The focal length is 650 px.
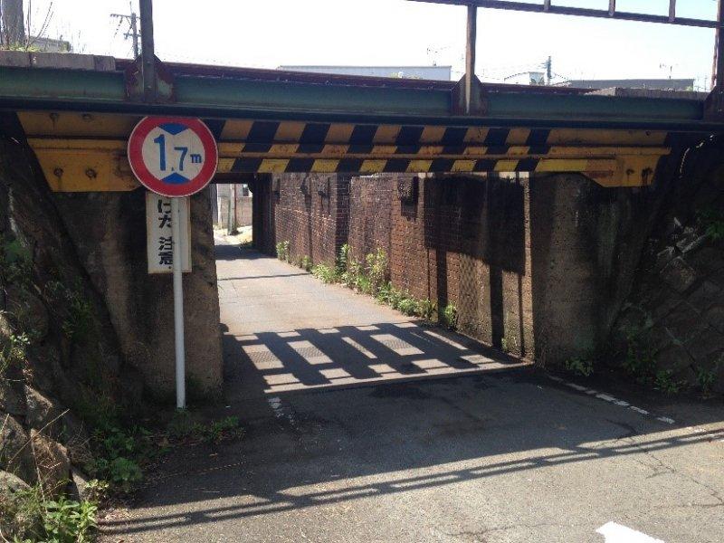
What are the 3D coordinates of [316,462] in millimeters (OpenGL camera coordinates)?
(-396, -1650, -5613)

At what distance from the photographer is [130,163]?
5906 millimetres

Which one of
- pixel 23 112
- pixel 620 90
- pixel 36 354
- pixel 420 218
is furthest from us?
pixel 420 218

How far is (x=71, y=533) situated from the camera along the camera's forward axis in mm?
3959

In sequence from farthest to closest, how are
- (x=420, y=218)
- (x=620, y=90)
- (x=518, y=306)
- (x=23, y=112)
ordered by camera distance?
(x=420, y=218) > (x=518, y=306) > (x=620, y=90) > (x=23, y=112)

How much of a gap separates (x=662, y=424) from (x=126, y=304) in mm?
5579

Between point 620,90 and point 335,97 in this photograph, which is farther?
point 620,90

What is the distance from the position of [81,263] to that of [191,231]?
3.71 ft

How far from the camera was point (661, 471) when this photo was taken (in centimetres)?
536

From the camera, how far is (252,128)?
258 inches

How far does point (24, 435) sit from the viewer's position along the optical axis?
4074 mm

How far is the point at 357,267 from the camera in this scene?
15.9m

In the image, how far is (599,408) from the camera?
6.99m

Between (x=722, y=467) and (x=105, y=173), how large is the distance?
20.3 feet

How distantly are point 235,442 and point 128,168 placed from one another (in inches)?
113

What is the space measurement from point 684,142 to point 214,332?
6.46 m

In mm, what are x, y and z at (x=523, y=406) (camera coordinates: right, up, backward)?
(1767, -1480, -7090)

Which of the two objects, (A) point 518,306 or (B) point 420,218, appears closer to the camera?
(A) point 518,306

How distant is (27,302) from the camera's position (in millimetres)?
4957

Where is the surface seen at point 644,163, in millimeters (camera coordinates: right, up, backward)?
(3675, 1405, -8422)

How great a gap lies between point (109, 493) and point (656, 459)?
14.7 ft

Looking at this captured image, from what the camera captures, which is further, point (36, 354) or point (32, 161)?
point (32, 161)

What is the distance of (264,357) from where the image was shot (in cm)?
954
